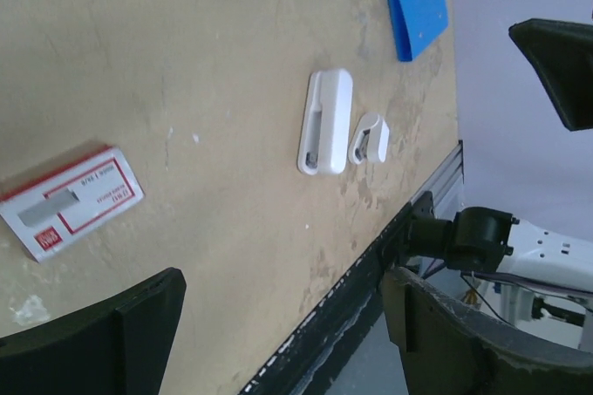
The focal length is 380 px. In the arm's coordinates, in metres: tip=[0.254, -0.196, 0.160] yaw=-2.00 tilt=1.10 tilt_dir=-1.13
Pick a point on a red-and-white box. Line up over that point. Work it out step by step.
Red-and-white box: at (58, 207)
Spot straight below the gripper: (113, 239)
Offset right in the picture ≈ -0.036 m
Offset up in the picture ≈ 0.023 m
Picture right, in the arm's axes = (cos(yaw), sin(yaw)) = (cos(-2.00), sin(-2.00)) = (-0.416, -0.909)
Picture up, in the arm's axes = (-sin(yaw), cos(yaw)) = (0.909, -0.416)
Move = offset right × picture right + offset up × picture up = -0.036 × (-0.416, -0.909) + 0.023 × (0.909, -0.416) = (0.036, 0.023) m
New position = tip + move = (0.254, -0.196) + (0.036, 0.023) = (0.290, -0.173) m
Distance to move = √(0.036² + 0.023²) = 0.043 m
Lined up before moving (within 0.02 m)? 0.043 ≥ 0.02, so no
